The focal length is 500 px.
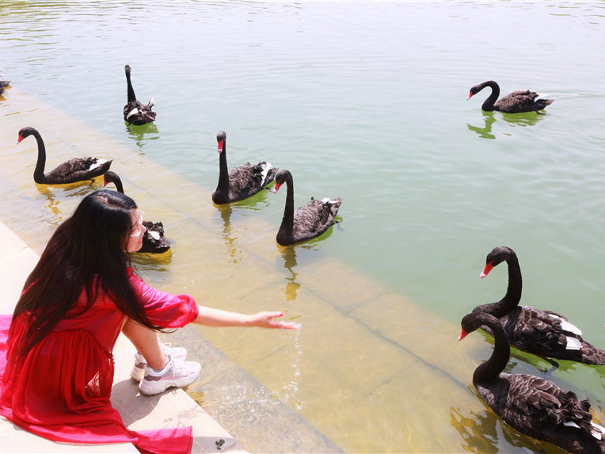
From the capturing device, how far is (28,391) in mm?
2851

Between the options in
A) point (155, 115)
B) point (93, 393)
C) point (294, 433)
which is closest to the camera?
point (93, 393)

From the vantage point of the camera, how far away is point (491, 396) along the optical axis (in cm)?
398

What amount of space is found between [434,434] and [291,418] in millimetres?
1091

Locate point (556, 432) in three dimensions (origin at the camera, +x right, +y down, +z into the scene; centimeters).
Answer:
(181, 146, 362)

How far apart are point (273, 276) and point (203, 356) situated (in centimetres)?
166

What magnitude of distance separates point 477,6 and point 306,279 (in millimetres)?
22712

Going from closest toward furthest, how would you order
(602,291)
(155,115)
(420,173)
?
(602,291) → (420,173) → (155,115)

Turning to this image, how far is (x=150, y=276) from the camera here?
571 centimetres

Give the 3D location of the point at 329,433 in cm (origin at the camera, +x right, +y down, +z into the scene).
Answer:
(20, 154, 376)

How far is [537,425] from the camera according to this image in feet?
12.0

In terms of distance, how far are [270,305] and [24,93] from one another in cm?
1079

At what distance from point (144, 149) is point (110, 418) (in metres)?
7.09

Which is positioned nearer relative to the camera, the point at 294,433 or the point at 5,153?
the point at 294,433

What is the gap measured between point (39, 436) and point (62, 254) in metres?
1.01

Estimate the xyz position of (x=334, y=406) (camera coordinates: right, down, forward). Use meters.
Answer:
(0.25, 1.42, 4.02)

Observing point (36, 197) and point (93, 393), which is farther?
point (36, 197)

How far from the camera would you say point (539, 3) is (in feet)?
76.6

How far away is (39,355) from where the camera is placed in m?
2.84

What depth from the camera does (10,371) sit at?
115 inches

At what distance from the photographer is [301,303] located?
5293 millimetres

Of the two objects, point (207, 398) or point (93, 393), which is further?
point (207, 398)

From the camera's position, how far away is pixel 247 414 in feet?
12.3
